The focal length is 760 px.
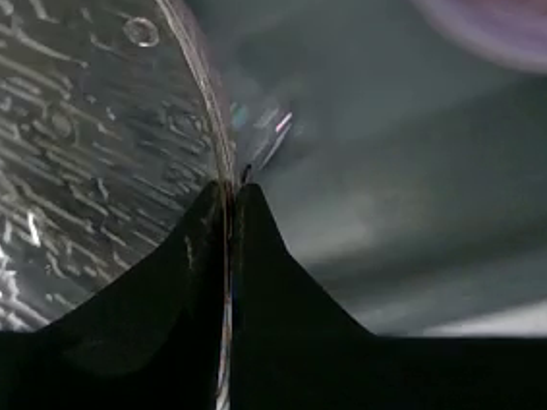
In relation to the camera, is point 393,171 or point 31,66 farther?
point 393,171

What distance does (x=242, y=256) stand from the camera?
10.7 cm

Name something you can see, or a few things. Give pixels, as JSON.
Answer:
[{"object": "clear plate", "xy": [12, 70]}]

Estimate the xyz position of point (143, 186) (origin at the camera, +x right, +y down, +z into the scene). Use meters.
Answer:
(-0.029, -0.004, 0.172)

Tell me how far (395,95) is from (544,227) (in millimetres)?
104

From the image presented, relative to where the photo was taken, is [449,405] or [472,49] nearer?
[449,405]

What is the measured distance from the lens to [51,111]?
17.4 cm

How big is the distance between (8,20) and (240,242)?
0.09m

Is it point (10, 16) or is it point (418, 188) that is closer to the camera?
point (10, 16)

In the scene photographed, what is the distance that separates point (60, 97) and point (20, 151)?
0.057 feet

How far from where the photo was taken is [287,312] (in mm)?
87

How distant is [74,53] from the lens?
0.553 ft

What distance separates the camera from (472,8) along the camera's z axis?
1.231ft

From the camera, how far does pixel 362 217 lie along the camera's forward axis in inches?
16.84

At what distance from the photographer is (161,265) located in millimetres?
103

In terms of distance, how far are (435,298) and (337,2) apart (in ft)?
0.57

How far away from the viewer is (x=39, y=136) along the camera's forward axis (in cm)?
17.6

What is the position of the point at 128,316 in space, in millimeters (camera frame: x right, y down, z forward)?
(-16, 12, 86)
